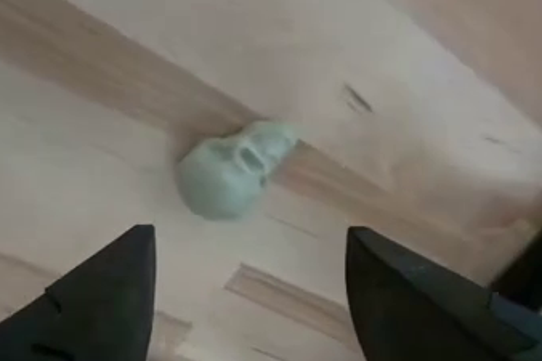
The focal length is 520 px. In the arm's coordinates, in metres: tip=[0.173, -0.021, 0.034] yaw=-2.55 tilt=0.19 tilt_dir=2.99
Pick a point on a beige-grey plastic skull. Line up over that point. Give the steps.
Beige-grey plastic skull: pixel (228, 164)
Going straight down, the gripper lands at: (232, 171)
Gap right in the image ≈ -0.001 m
Gap up in the image ≈ 0.001 m
Image right, in the arm's axes = (cos(yaw), sin(yaw)) = (cos(-2.55), sin(-2.55)) = (-0.830, -0.558)
Image up, in the arm's axes = (-sin(yaw), cos(yaw)) = (0.558, -0.830)
Move = gap right × image right + gap up × image up = -0.001 × (-0.830, -0.558) + 0.001 × (0.558, -0.830) = (0.001, 0.000) m
Target = tip + move = (0.173, -0.021) + (0.001, 0.000) = (0.174, -0.021) m
Distance to move = √(0.001² + 0.000²) = 0.001 m
Lined up already (within 0.02 m)? 0.001 < 0.02, so yes
